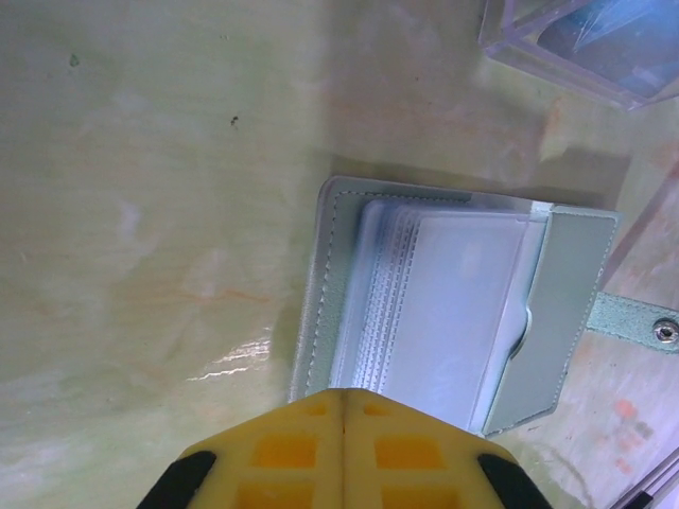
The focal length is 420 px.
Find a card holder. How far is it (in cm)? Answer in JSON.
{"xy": [456, 318], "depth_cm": 12.9}
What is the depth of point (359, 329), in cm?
10.9
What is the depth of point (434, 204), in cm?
11.5
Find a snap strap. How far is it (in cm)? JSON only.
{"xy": [637, 323], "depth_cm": 20.0}
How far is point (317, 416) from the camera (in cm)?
7.7
